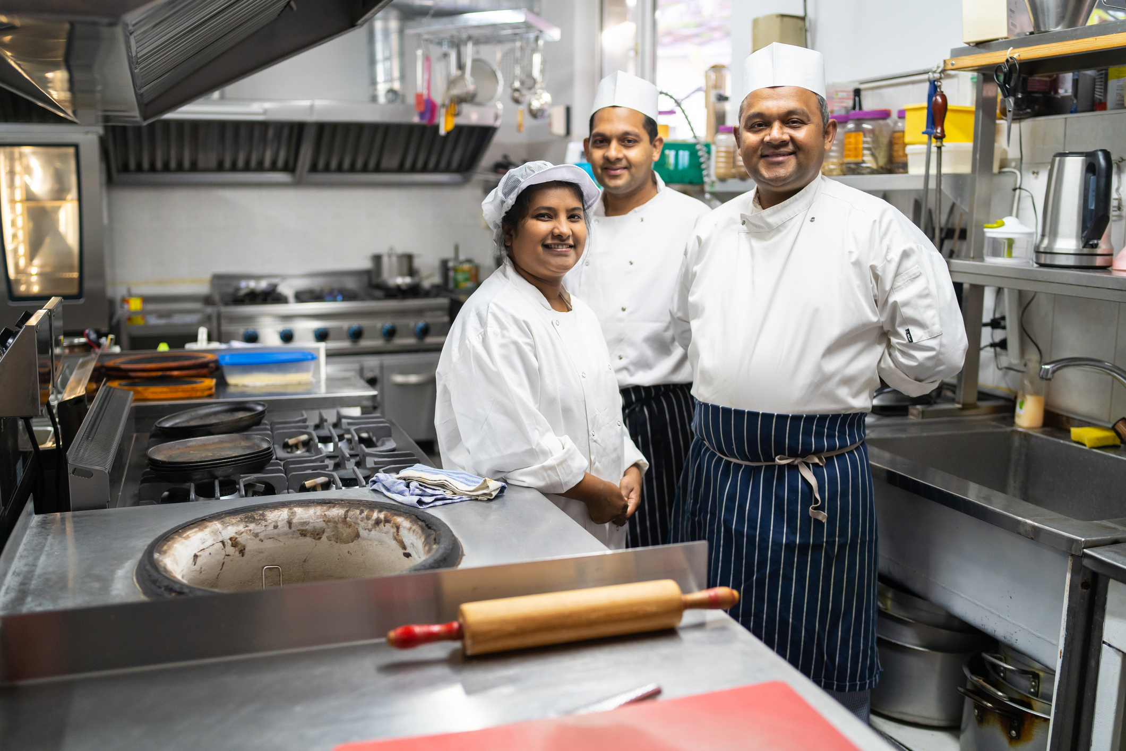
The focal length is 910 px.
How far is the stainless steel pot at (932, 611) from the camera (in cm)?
232.8
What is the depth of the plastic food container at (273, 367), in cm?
296.9
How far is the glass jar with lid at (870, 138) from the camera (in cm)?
275.8
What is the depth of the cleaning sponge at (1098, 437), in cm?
231.6
